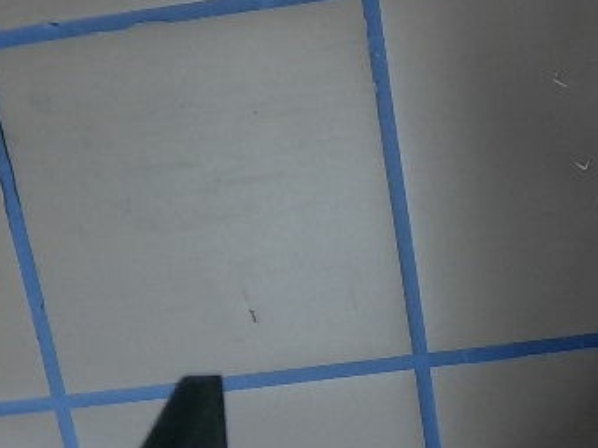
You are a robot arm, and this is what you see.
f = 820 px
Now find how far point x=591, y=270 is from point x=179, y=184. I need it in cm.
About 25.8 cm.
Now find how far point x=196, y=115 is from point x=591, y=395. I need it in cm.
About 29.9 cm.
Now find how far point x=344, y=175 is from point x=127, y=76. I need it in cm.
About 14.3 cm.
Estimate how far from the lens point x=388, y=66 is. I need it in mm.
About 475 mm.
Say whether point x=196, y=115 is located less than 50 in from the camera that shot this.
Yes.
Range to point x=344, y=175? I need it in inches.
About 19.5 in.
